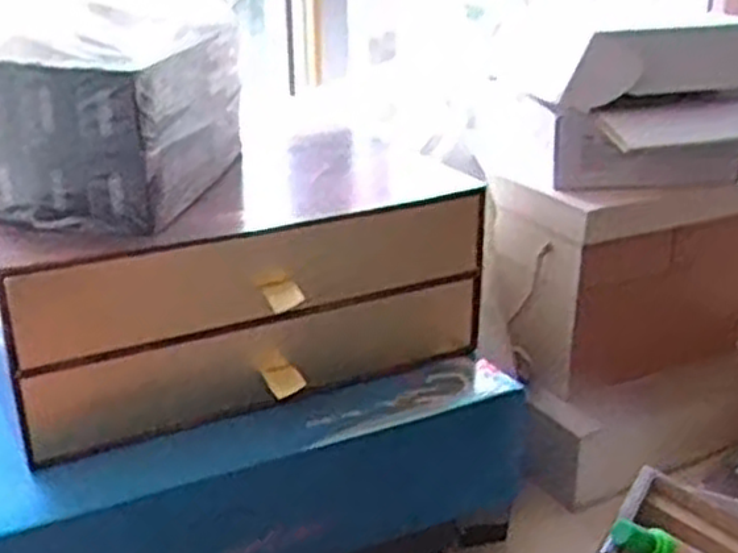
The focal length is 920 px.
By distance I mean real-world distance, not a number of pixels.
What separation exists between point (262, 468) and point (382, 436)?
0.082 metres

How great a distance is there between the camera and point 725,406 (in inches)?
34.55

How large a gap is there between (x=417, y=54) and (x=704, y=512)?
0.876 meters

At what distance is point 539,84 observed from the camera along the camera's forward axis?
1.317 metres

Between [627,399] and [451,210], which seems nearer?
[451,210]

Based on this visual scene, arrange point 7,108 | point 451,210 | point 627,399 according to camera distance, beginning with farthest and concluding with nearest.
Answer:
point 627,399 > point 451,210 > point 7,108

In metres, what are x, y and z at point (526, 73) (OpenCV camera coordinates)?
(0.223, -0.286, 1.308)

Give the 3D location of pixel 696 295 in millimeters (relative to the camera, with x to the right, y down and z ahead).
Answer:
(352, 21, 978)

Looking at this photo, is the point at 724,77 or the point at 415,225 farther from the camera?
the point at 724,77

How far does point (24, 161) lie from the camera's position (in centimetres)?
54.2

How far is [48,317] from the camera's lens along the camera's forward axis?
61.8cm

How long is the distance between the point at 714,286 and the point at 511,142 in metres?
0.475

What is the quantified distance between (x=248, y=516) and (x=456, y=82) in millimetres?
906

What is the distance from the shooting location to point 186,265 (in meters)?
0.626

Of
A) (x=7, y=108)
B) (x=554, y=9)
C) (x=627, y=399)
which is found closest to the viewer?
(x=7, y=108)

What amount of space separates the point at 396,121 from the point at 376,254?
2.402 ft

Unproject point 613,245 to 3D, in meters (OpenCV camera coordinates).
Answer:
(0.248, -0.031, 0.930)

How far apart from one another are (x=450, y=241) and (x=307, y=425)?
6.85 inches

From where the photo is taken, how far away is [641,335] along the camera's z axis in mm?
1076

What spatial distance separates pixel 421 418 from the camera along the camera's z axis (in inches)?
23.54

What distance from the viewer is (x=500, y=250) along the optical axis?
91.2cm

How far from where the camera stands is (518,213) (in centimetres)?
87.9

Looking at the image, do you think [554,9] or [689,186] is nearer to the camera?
[689,186]
